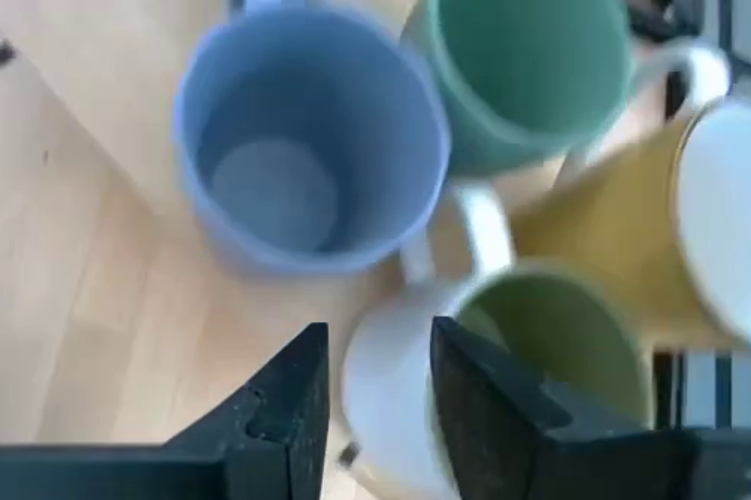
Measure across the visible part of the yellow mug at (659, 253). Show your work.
Actual size ≈ 8.2 cm
Edge pixels: (659, 132), (659, 345)
Size in pixels = 345 - 132 = 213 px
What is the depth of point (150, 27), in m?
0.246
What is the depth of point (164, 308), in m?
0.360
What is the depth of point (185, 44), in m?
0.250
